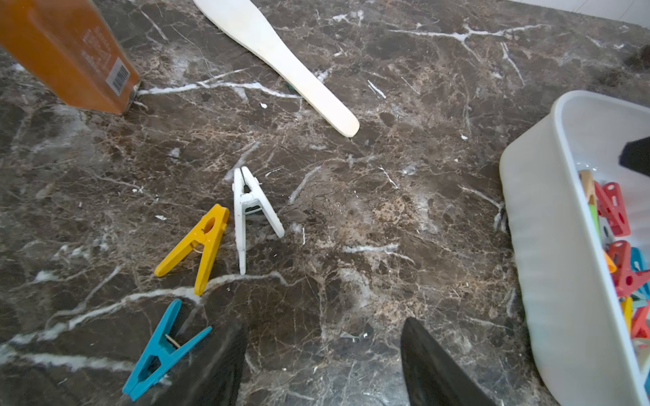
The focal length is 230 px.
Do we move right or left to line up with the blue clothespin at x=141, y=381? Left, no doubt.
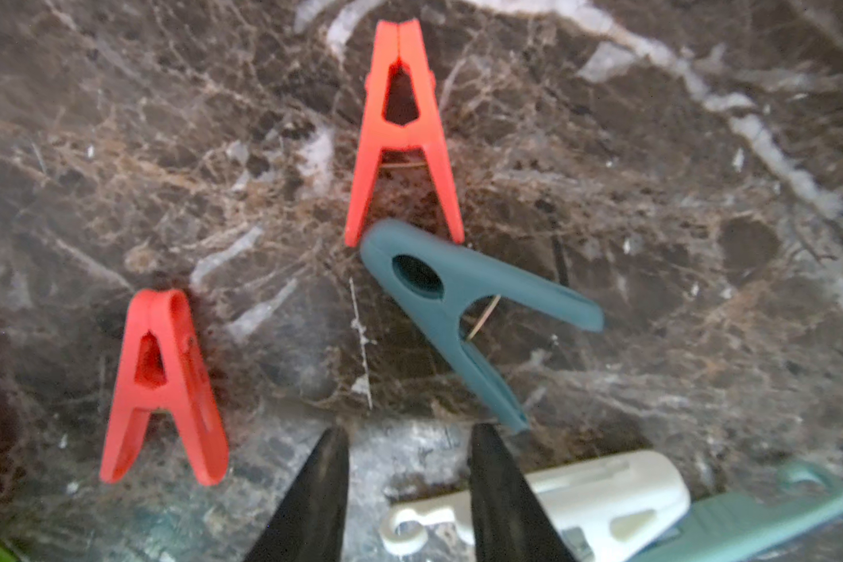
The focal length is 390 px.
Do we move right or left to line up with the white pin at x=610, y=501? Right, no doubt.
